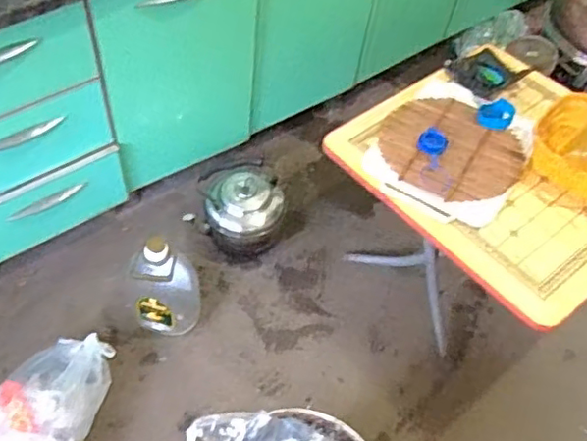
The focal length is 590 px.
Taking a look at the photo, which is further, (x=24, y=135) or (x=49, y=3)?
(x=24, y=135)

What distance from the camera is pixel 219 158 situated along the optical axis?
181.2 cm

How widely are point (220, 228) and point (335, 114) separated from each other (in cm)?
68.2

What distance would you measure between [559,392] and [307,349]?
61.3 cm

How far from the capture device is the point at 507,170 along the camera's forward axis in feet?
4.251

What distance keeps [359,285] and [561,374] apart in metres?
0.533

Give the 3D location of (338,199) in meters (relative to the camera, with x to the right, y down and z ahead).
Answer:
(0.135, -0.062, 1.861)

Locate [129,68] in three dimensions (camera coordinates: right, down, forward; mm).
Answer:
(-383, -352, 1369)

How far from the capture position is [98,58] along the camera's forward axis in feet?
4.135

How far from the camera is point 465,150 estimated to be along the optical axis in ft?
4.341

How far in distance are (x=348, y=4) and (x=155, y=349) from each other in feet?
3.550

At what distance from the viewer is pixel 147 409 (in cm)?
134.6

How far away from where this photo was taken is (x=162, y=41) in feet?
4.551

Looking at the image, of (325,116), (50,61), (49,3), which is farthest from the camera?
(325,116)

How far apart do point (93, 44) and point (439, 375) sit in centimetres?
109.4

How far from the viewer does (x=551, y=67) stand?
6.968 feet

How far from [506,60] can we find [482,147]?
305 mm

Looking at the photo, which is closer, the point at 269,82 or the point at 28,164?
the point at 28,164

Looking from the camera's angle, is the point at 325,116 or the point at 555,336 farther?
the point at 325,116

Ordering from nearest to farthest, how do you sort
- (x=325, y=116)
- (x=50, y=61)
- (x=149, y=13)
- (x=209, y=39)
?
(x=50, y=61) < (x=149, y=13) < (x=209, y=39) < (x=325, y=116)

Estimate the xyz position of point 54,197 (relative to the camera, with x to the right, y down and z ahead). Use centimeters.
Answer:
(-59.8, -5.7, 144.1)

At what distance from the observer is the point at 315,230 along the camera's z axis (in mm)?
1755

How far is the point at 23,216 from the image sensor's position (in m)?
1.416
